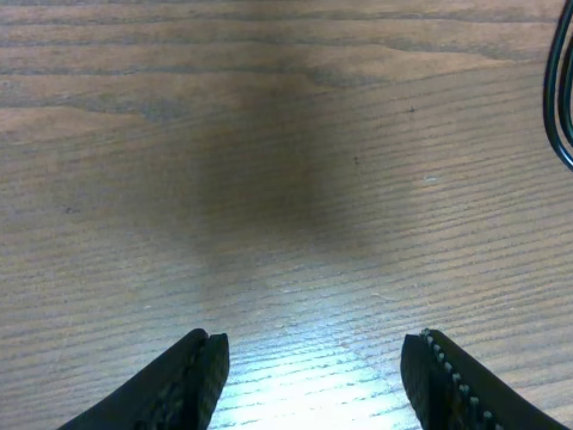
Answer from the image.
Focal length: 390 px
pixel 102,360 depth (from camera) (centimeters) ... 17.7
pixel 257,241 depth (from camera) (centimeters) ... 18.3
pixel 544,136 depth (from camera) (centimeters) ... 19.2
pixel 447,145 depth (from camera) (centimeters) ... 19.0
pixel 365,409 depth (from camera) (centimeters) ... 17.8
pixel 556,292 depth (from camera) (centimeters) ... 18.6
